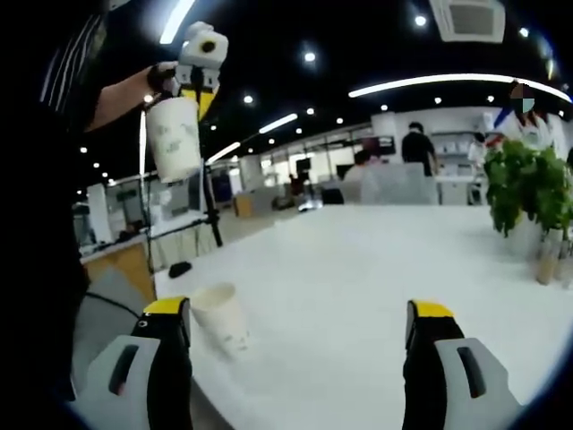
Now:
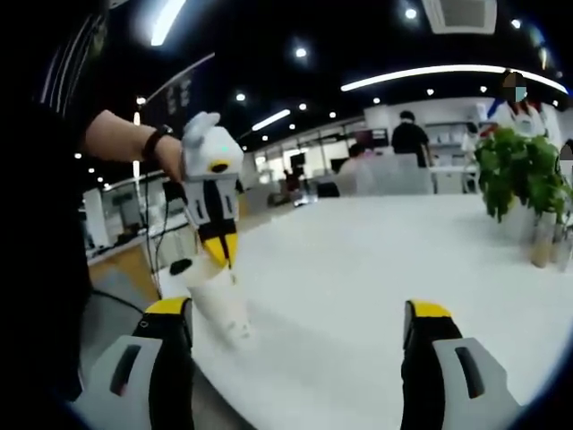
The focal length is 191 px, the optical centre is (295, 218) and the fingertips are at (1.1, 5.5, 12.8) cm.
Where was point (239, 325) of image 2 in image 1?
[237, 338]
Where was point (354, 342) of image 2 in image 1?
[355, 355]
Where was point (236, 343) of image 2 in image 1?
[234, 354]
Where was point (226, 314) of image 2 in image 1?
[223, 326]
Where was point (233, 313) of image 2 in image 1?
[230, 326]
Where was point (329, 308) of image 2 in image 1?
[330, 320]
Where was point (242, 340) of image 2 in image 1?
[239, 352]
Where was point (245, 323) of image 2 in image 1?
[243, 336]
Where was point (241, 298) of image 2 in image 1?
[239, 309]
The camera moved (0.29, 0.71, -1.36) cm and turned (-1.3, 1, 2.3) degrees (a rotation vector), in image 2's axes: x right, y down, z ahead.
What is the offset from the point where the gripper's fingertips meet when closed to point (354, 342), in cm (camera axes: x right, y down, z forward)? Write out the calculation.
In image 1: (355, 355)
Lens distortion: too large to triangulate
Depth by eye: about 21.2 cm
Right of the camera: about 8.1 cm
Down from the camera: about 17.1 cm
Offset = (right, down, depth) - fingertips = (8.1, 17.1, 21.2) - (1.1, 5.5, 12.8) = (7.0, 11.6, 8.4) cm
If I closed now, would that point be between the fingertips? no
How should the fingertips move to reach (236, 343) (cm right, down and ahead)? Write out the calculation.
In image 1: (234, 354)
Lens distortion: too large to triangulate
Depth by eye: about 23.2 cm
Right of the camera: about -8.9 cm
Down from the camera: about 18.9 cm
Offset = (right, down, depth) - fingertips = (-8.9, 18.9, 23.2) - (1.1, 5.5, 12.8) = (-10.0, 13.4, 10.4) cm
If I closed now, would that point be between the fingertips? no
